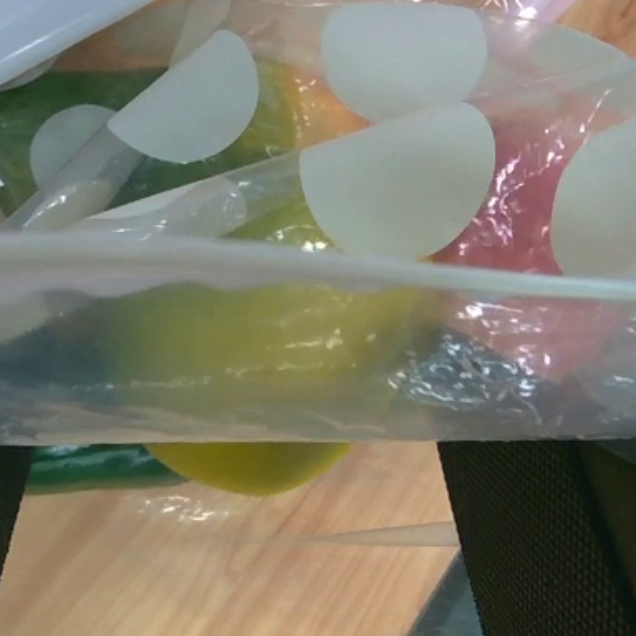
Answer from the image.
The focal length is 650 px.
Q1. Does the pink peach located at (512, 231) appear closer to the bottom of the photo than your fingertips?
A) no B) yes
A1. A) no

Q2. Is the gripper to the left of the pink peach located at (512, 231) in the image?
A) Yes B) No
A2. A) Yes

